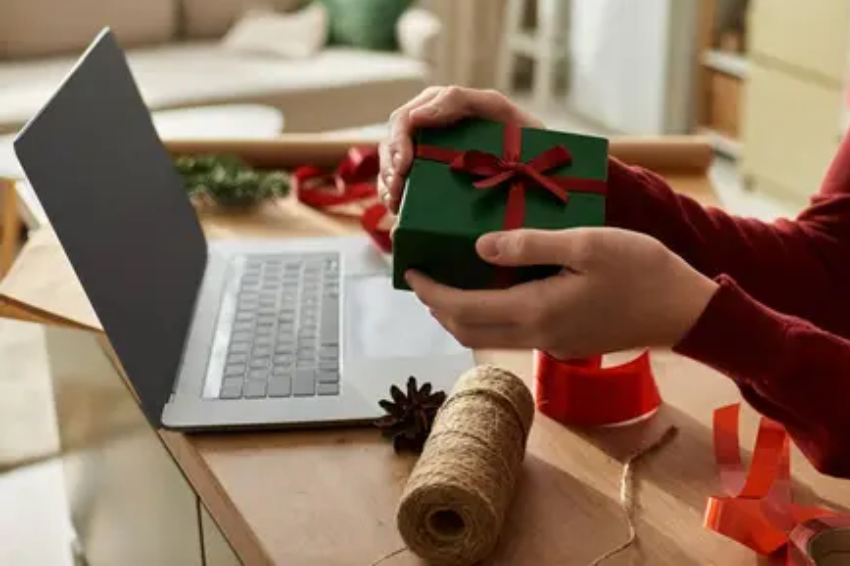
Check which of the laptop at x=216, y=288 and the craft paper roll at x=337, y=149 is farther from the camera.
the craft paper roll

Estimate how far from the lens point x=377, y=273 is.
159.8 centimeters

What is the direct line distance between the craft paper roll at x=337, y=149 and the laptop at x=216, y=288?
35.1 centimeters

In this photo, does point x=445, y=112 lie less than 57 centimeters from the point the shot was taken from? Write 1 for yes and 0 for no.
0

